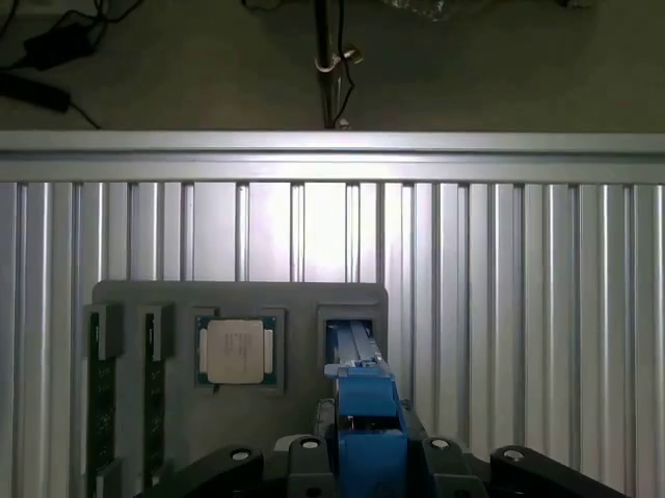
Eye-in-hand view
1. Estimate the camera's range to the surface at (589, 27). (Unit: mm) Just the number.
1133
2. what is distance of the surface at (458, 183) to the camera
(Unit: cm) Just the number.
29.4
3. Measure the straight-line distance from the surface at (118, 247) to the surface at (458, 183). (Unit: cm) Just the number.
24.8
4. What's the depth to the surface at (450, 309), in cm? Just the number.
29.0
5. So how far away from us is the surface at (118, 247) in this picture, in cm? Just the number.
29.0
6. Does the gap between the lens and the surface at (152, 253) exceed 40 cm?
nope
